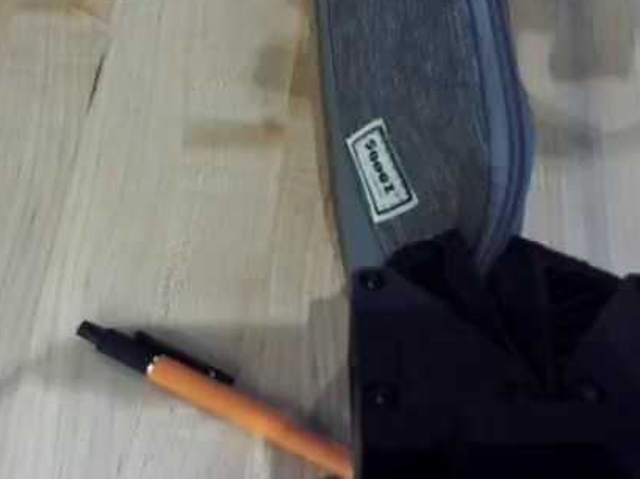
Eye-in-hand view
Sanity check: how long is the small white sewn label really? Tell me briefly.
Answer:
Approximately 3.7 centimeters.
